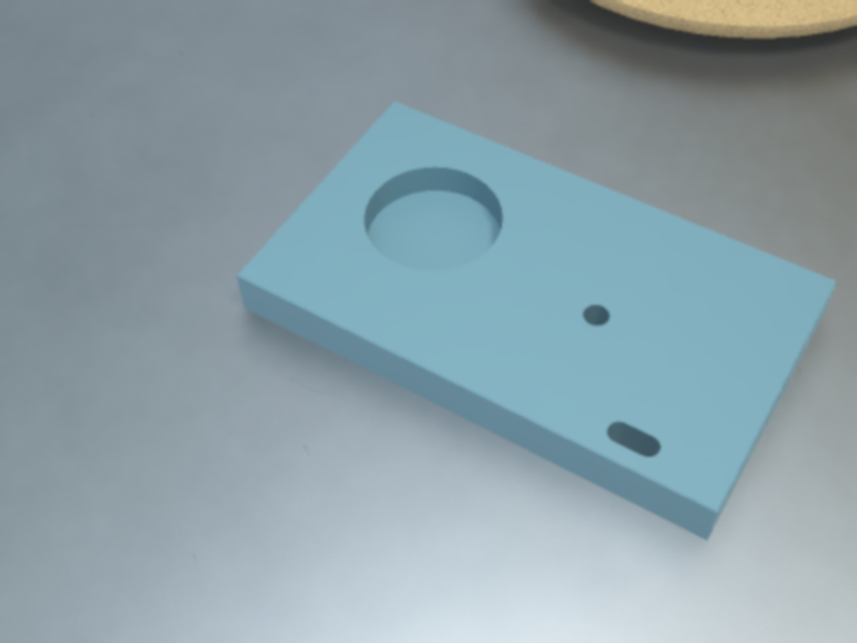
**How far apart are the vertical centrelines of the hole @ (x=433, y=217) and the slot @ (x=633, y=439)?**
11.1 cm

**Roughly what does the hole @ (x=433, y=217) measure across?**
5.0 cm

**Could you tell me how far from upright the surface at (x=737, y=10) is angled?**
90 deg

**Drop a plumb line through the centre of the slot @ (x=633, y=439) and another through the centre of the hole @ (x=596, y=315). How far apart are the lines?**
4.9 cm

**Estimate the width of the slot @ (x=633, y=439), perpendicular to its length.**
0.8 cm

